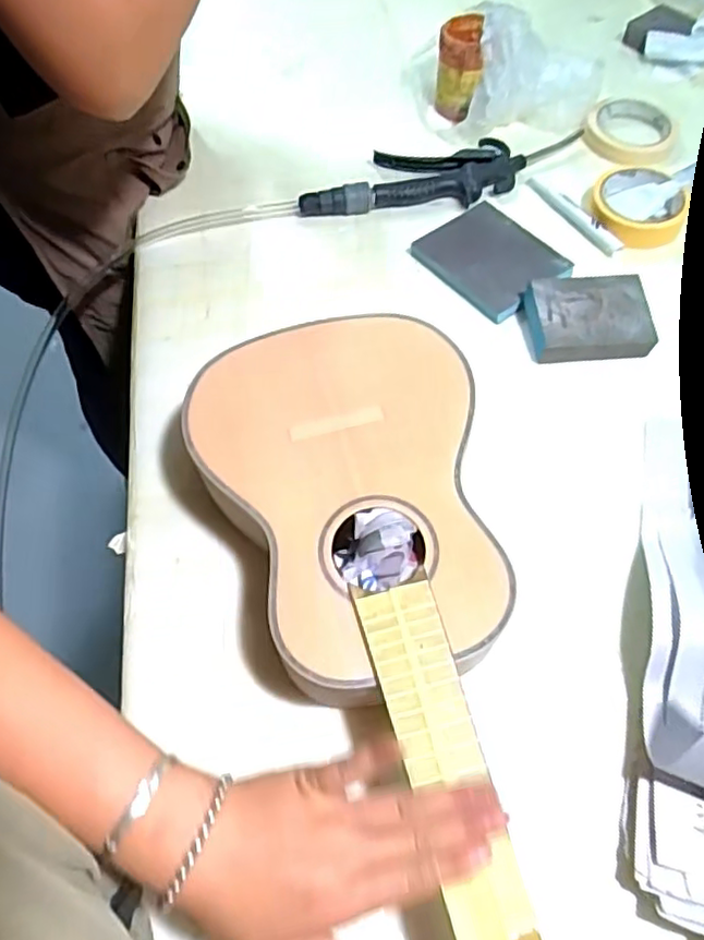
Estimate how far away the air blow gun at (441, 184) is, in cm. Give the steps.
Edges: (299, 197), (521, 169)
Physical size ~ 22.6 cm
Size in pixels = sqrt((521 - 299)**2 + (197 - 169)**2) = 224 px
Focal length ~ 680 px
Distance = focal length * physical size / size in pixels = 680 * 22.6 / 224 = 68.6 cm
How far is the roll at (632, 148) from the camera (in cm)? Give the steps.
Edges: (583, 130), (675, 130)
Physical size ~ 9.8 cm
Size in pixels = 675 - 583 = 92 px
Distance = focal length * physical size / size in pixels = 680 * 9.8 / 92 = 72.4 cm
